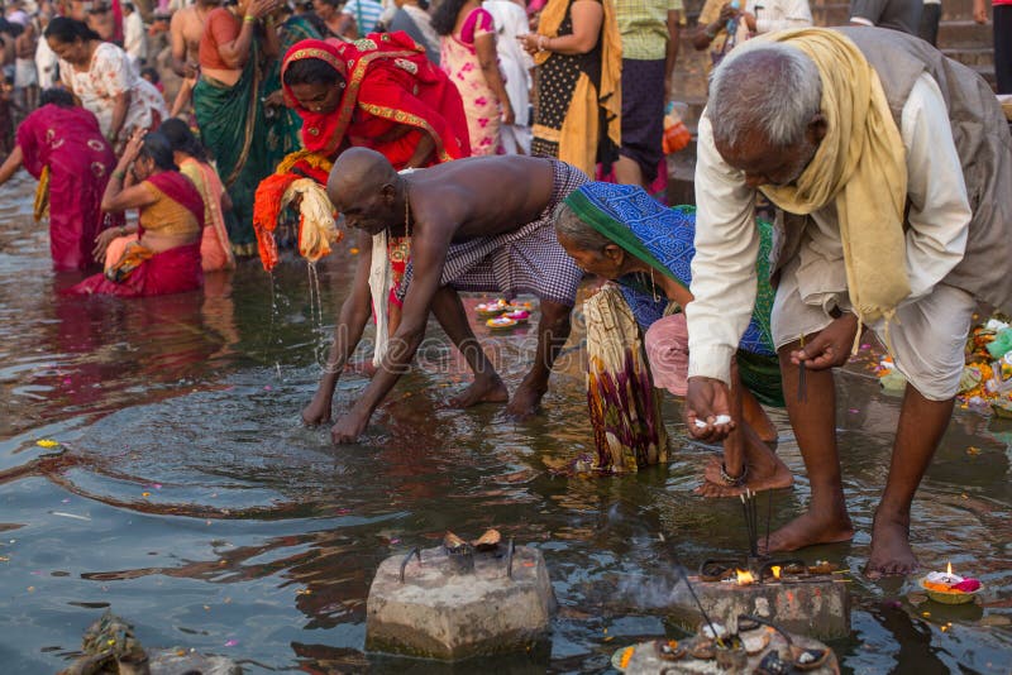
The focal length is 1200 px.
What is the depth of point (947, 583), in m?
3.23
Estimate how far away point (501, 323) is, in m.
6.89
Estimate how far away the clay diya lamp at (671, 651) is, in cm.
265.0
